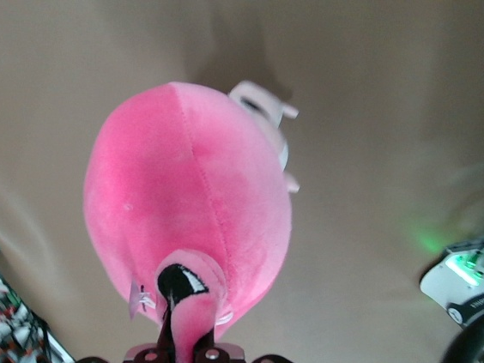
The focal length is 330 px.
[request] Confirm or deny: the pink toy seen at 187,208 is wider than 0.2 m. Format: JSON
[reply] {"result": false}
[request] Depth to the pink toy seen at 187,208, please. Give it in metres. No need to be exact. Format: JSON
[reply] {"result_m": 0.15}
